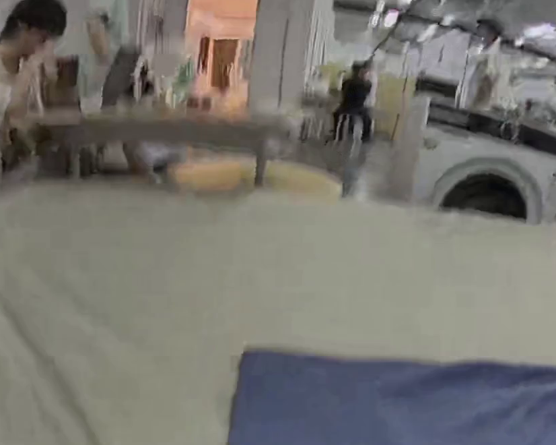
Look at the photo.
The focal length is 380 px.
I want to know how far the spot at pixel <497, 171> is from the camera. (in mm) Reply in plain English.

The spot at pixel <497, 171> is at a depth of 1189 mm.

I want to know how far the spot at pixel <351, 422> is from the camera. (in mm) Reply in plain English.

The spot at pixel <351, 422> is at a depth of 274 mm.

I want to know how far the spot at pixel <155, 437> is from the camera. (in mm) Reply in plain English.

The spot at pixel <155, 437> is at a depth of 256 mm.

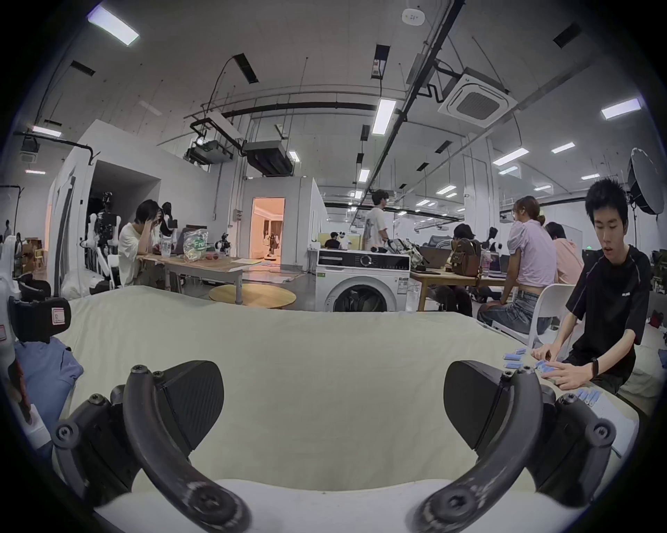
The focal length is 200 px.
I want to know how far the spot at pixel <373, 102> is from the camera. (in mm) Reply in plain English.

The spot at pixel <373, 102> is at a depth of 3733 mm.

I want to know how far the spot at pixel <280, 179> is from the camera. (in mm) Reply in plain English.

The spot at pixel <280, 179> is at a depth of 5930 mm.

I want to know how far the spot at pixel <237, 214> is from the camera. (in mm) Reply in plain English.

The spot at pixel <237, 214> is at a depth of 5724 mm.

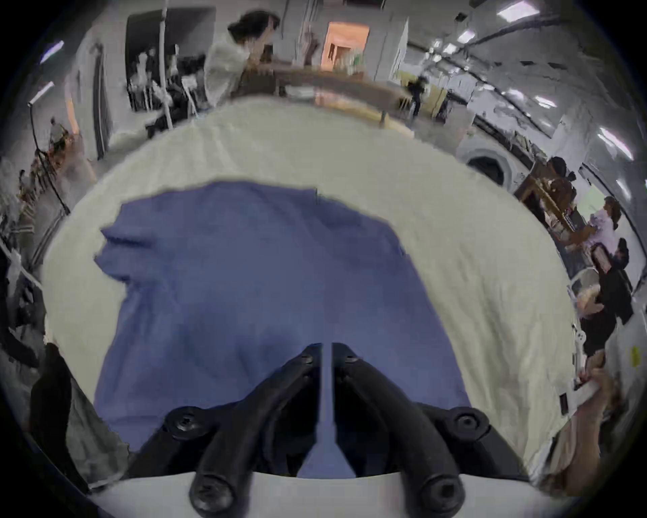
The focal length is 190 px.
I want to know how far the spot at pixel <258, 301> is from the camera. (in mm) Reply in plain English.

The spot at pixel <258, 301> is at a depth of 173 mm.

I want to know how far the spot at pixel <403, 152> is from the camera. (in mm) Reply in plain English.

The spot at pixel <403, 152> is at a depth of 500 mm.

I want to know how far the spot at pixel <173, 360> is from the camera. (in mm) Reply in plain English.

The spot at pixel <173, 360> is at a depth of 121 mm.

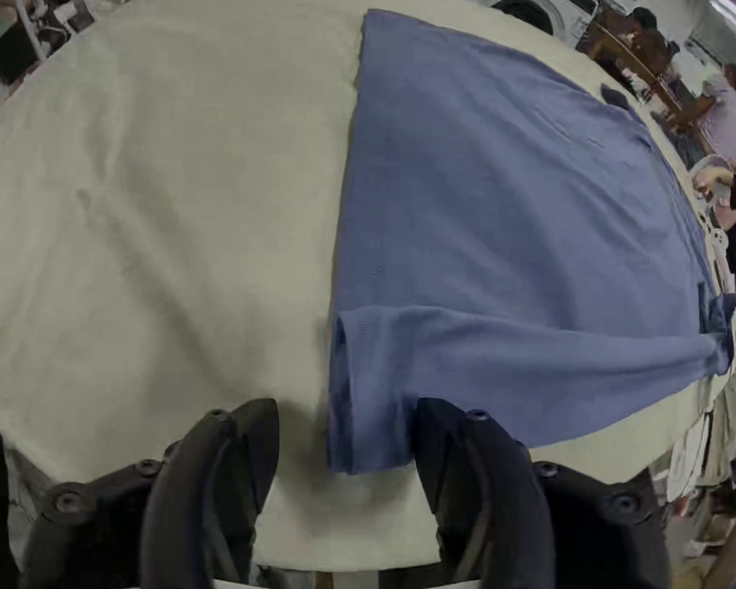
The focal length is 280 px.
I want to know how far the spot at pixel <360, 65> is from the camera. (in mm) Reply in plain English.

The spot at pixel <360, 65> is at a depth of 175 mm.

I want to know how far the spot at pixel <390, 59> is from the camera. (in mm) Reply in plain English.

The spot at pixel <390, 59> is at a depth of 185 mm.

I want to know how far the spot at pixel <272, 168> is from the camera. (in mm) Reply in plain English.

The spot at pixel <272, 168> is at a depth of 136 mm.

